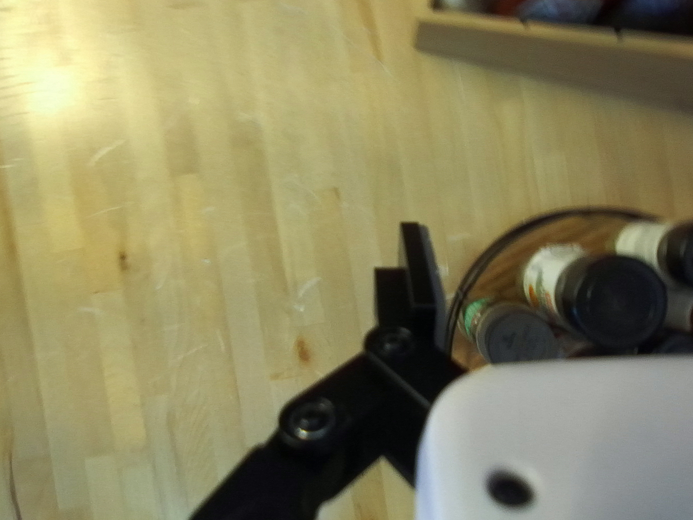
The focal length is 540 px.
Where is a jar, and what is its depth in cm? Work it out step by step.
Position in the image: (595, 292)
Endpoints: (584, 337), (603, 254)
Size in pixels = sqrt((603 - 584)^2 + (337 - 254)^2) = 85 px
Real size ≈ 4.9 cm
Distance = focal length * real size / size in pixels = 540 * 4.9 / 85 = 31.1 cm
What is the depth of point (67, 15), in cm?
46.1
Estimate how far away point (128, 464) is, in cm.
46.7
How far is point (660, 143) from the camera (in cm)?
45.9
